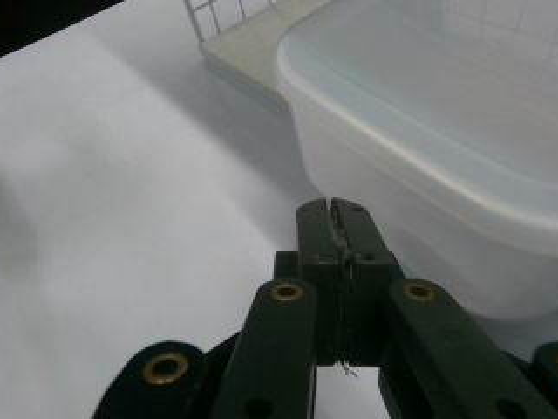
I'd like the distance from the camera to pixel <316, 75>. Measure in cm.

12.2 cm.

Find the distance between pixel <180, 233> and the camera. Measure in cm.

19.8 cm.

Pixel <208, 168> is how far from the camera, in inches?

8.7 in.

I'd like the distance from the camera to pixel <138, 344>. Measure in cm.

16.7 cm.

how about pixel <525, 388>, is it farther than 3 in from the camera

No.

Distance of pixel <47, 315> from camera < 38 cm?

Yes.

